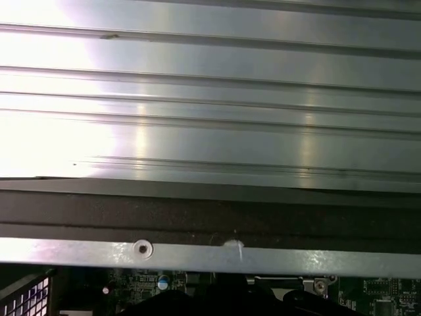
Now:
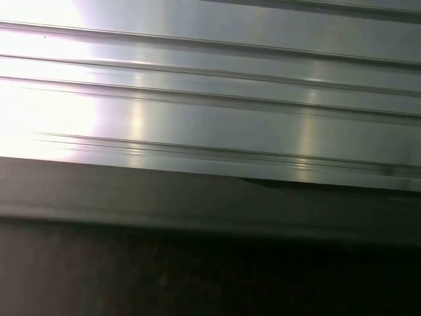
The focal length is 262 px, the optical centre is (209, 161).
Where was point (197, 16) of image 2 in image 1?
[243, 62]
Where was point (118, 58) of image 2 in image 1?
[182, 96]
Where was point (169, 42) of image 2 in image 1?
[222, 82]
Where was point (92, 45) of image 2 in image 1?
[161, 87]
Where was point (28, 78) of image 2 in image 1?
[111, 113]
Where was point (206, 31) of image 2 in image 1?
[250, 73]
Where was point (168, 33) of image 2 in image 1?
[221, 75]
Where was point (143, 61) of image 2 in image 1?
[202, 98]
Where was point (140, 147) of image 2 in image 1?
[197, 164]
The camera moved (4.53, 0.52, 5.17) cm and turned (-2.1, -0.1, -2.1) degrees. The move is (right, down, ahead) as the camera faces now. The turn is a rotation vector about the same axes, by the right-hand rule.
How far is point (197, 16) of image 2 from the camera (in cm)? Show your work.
Same point in image 1: (243, 62)
Lens distortion: small
With the camera's turn undone = (243, 62) rotated by (2.1, 0.1, 2.1) degrees = (248, 52)
Parallax in x = 248 − 197 = 51 px
Pixels from centre = 248 − 209 = 39 px
Depth = (focal length × move right − pixels from centre × move ahead) / parallax = (262 × 4.53 − 39 × 5.17) / 51 = (1186.86 − 201.63) / 51 = 985.23 / 51 = 19.3 cm
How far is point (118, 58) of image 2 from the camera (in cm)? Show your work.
Same point in image 1: (182, 96)
Lens distortion: small
With the camera's turn undone = (182, 96) rotated by (2.1, 0.1, 2.1) degrees = (185, 85)
Parallax in x = 185 − 118 = 67 px
Pixels from centre = 185 − 209 = -24 px
Depth = (focal length × move right − pixels from centre × move ahead) / parallax = (262 × 4.53 − (-24) × 5.17) / 67 = (1186.86 − (-124.08)) / 67 = 1310.94 / 67 = 19.6 cm
